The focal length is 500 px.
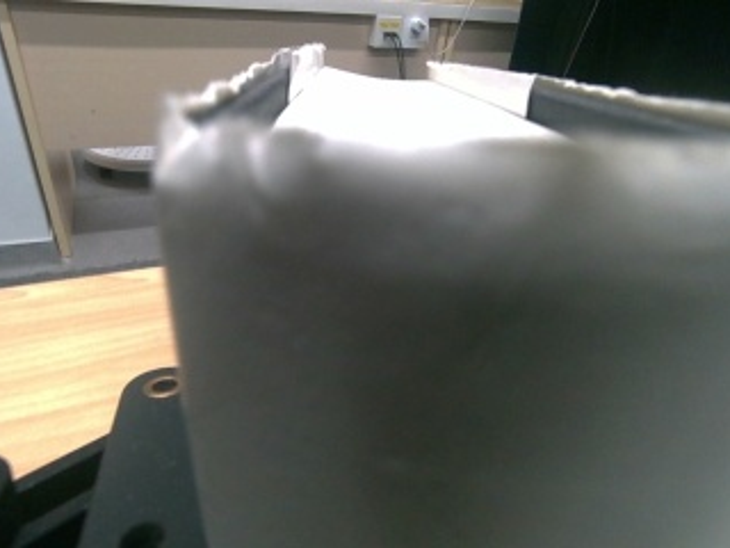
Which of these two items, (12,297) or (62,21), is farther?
(62,21)

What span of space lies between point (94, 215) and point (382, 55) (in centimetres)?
104.7

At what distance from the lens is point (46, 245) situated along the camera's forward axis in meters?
1.32

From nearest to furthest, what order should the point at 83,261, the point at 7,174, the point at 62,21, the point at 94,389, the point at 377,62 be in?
the point at 94,389 < the point at 62,21 < the point at 7,174 < the point at 83,261 < the point at 377,62

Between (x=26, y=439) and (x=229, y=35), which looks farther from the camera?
(x=229, y=35)

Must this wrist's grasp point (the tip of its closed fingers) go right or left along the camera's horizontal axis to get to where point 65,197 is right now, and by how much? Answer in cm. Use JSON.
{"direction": "left", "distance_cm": 89.8}

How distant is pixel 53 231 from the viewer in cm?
131.0

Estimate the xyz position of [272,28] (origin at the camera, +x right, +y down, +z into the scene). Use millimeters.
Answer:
(-249, -657, 1308)

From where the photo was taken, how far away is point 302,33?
135.2cm

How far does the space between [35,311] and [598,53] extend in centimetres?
108.9

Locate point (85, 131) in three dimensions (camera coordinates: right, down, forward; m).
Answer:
(-0.725, -0.371, 1.232)

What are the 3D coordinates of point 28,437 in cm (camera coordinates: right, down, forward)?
(-18.1, 8.8, 25.2)

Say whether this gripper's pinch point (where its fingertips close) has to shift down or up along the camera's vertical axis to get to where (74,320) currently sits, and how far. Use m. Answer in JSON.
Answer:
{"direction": "down", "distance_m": 0.025}

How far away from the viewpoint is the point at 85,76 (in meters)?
1.16

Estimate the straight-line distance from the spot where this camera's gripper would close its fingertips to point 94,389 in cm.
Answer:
24.4

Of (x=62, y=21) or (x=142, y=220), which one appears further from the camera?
(x=142, y=220)

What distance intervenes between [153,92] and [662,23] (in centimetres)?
113.5

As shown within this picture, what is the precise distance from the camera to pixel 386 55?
1.50 m

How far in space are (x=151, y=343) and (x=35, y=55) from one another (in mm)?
1134

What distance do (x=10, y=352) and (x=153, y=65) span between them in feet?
3.73

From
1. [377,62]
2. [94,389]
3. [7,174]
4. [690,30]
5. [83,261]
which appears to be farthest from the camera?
[377,62]

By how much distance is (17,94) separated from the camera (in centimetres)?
110.4

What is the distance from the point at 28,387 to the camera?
278mm

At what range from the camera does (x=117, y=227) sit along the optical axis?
1.53 meters

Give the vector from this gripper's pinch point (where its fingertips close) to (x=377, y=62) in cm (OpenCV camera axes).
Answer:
(3.4, -64.6, 138.7)

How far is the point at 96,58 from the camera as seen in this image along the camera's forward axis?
115.5 centimetres

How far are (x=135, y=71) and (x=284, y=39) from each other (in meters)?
0.40
